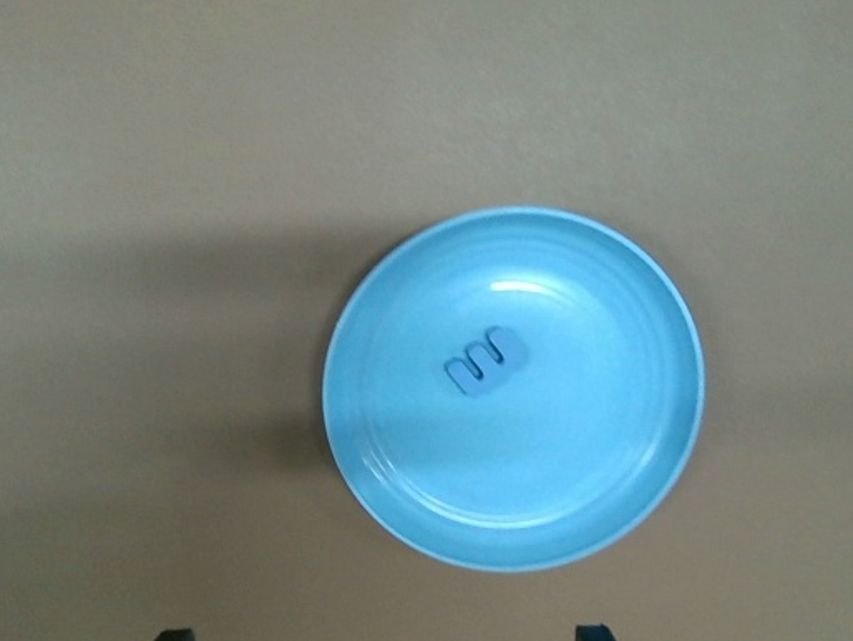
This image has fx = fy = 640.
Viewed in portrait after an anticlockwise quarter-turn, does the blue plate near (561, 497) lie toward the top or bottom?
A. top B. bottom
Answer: A
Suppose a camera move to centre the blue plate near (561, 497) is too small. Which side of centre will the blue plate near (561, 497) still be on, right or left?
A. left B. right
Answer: B
